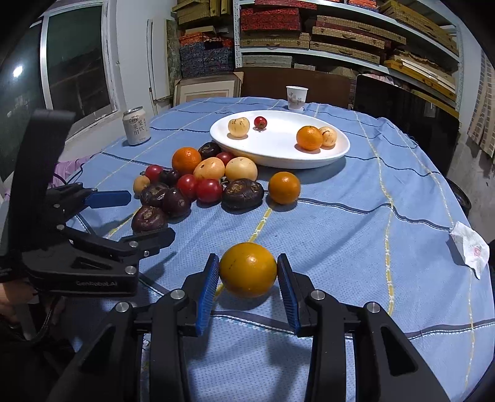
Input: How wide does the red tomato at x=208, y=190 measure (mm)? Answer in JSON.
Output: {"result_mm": 31}
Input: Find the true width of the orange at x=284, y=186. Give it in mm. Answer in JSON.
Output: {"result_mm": 36}
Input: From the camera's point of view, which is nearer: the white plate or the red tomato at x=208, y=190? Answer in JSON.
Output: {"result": "red tomato"}
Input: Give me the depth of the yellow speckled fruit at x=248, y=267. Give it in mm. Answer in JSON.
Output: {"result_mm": 106}
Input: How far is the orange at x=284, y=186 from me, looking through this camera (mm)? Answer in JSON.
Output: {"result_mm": 205}
